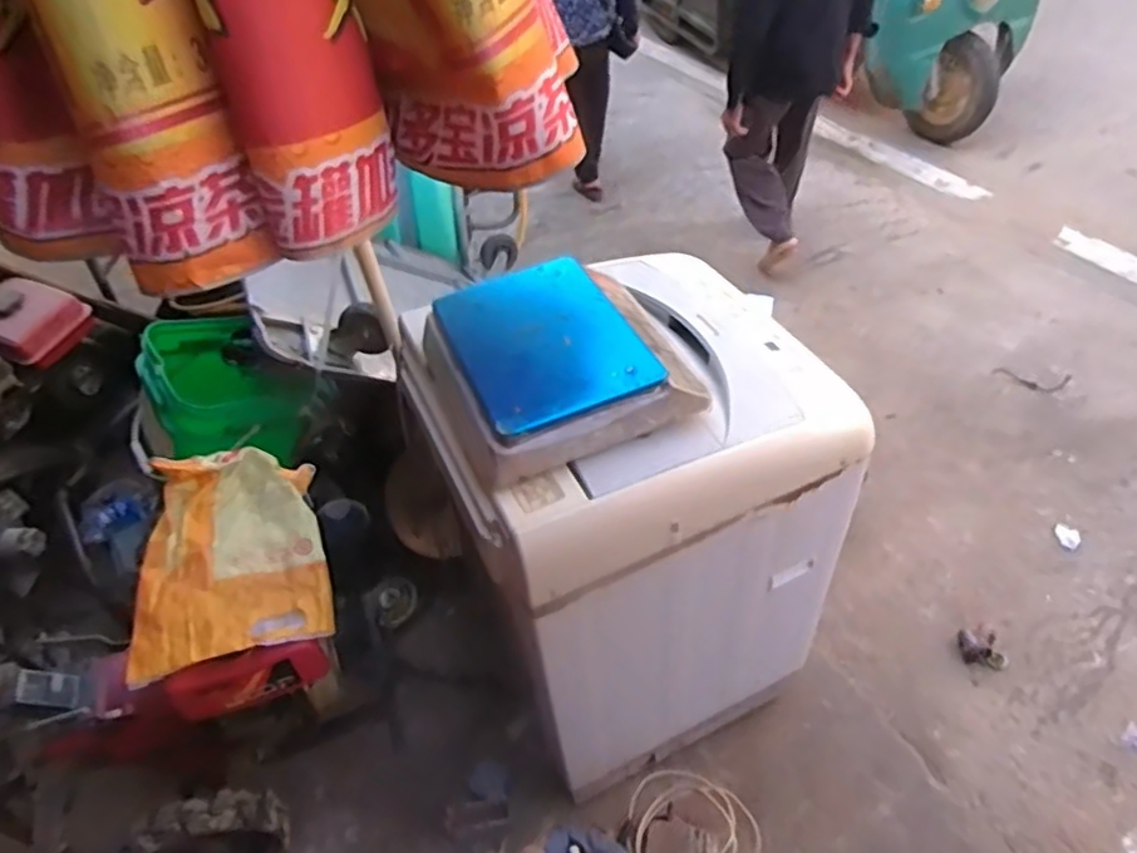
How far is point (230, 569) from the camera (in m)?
1.102
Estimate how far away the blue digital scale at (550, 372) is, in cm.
100.6
